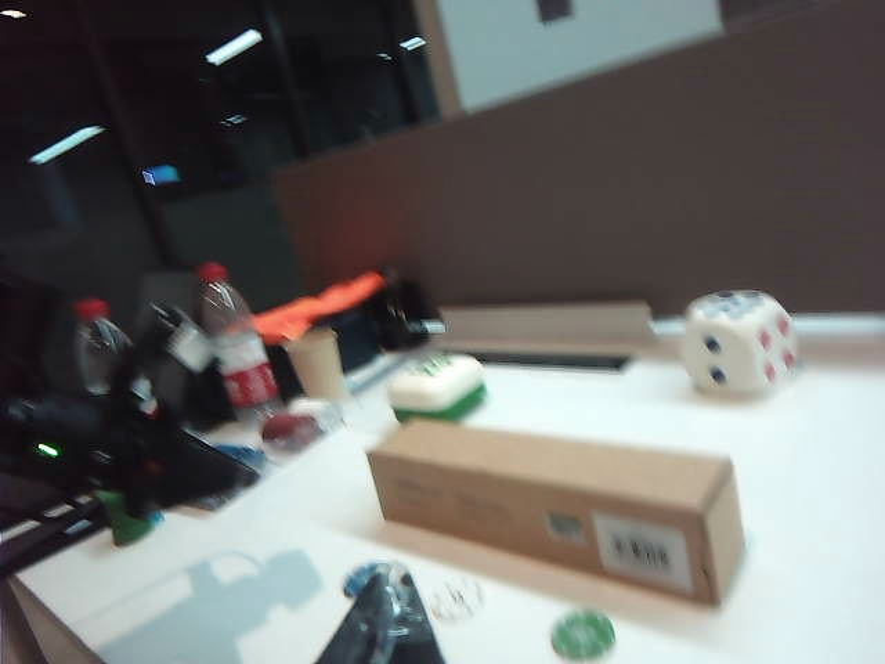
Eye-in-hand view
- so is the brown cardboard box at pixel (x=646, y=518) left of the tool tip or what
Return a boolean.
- false
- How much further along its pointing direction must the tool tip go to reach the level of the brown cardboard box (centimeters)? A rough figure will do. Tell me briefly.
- Approx. 21 centimetres.
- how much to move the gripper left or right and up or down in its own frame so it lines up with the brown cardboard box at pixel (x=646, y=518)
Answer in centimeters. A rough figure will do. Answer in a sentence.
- Move the gripper 12 centimetres to the right and 22 centimetres down.
